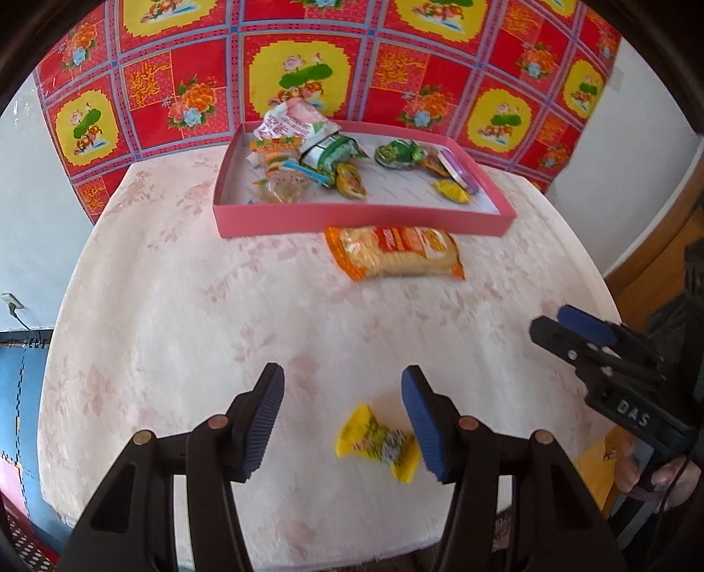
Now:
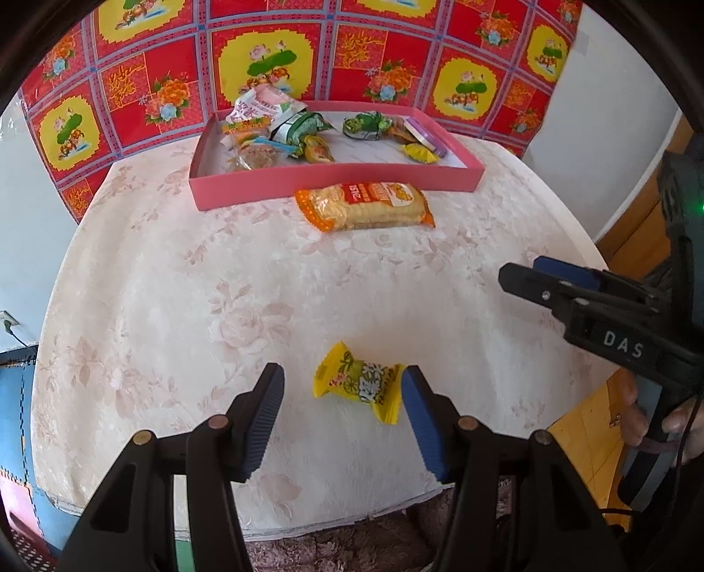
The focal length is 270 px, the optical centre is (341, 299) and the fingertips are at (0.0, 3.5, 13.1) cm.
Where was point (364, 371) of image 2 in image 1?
[388, 437]
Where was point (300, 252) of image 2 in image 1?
[328, 300]
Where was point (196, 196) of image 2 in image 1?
[219, 222]
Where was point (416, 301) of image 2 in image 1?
[439, 361]
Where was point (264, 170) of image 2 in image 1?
[295, 203]
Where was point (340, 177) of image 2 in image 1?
[374, 219]
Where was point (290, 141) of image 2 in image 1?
[321, 168]
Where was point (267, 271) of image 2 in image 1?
[293, 319]
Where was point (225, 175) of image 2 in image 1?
[253, 204]
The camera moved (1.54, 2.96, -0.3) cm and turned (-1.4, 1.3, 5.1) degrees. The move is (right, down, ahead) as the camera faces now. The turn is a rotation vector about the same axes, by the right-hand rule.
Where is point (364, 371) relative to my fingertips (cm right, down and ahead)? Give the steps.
In image 1: (388, 437)
Lens distortion: too large to triangulate
Depth ≈ 12.6 cm
Right of the camera = (x - centre x) · depth / focal length = (364 - 341) · 12.6 / 270 = 1.1 cm
Down from the camera = (y - centre y) · depth / focal length = (371 - 299) · 12.6 / 270 = 3.4 cm
From the fingertips = (right, down, depth) - fingertips = (1.1, 3.4, 12.6) - (0.0, 3.5, 13.1) = (1.1, -0.1, -0.5) cm
Would the fingertips close on that exact spot? yes
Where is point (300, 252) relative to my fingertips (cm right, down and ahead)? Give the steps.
In image 1: (328, 300)
Lens distortion: small
With the camera's turn undone = (328, 300) rotated by (1.4, -1.3, -5.1) degrees = (322, 295)
Shift in y = 295 - 252 = 43 px
Pixels from centre = 295 - 299 = -4 px
Depth = (focal length · move down - pixels from centre · move ahead) / shift = (270 · 2.96 - (-4) · (-0.3)) / 43 = (799.2 - 1.2) / 43 = 798 / 43 = 18.6 cm
Right of the camera = (x - centre x) · depth / focal length = (300 - 341) · 18.6 / 270 = -2.8 cm
Down from the camera = (y - centre y) · depth / focal length = (252 - 299) · 18.6 / 270 = -3.2 cm
From the fingertips = (right, down, depth) - fingertips = (-2.8, -3.2, 18.6) - (0.0, 3.5, 13.1) = (-2.8, -6.7, 5.5) cm
Would the fingertips close on that exact spot? no
